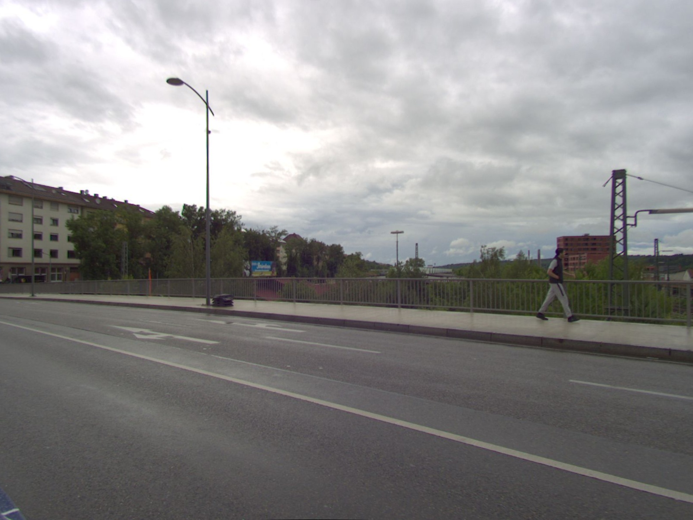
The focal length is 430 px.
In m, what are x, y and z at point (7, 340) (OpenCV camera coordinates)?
(-7.11, 1.65, 8.62)

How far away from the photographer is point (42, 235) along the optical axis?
75.2 meters

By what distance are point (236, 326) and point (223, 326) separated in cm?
36

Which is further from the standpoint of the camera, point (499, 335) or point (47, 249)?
point (47, 249)

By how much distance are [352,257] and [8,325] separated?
746 inches

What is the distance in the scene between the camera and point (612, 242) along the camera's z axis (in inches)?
672

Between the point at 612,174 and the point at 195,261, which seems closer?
the point at 612,174

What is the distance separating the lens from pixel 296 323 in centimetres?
1283

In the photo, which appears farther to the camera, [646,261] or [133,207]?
[133,207]

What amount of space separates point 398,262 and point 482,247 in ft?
110

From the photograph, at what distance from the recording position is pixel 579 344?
8.59 metres

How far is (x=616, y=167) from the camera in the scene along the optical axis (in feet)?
56.0

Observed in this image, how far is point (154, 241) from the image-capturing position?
7504 centimetres

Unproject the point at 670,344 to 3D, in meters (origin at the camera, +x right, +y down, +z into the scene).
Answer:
(5.57, 1.42, 7.86)

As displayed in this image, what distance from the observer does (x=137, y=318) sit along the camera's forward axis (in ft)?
44.4

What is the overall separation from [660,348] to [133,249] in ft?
250

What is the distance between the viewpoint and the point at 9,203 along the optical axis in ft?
228

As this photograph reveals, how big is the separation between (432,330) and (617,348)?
361cm

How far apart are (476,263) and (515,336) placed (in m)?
36.1

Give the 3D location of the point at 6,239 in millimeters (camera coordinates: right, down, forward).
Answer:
(-56951, -3344, 68717)

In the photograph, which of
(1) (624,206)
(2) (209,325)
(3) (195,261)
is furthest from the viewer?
(3) (195,261)

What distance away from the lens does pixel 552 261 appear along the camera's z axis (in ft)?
36.7

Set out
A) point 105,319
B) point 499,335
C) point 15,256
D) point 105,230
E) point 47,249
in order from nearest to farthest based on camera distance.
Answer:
point 499,335, point 105,319, point 105,230, point 15,256, point 47,249
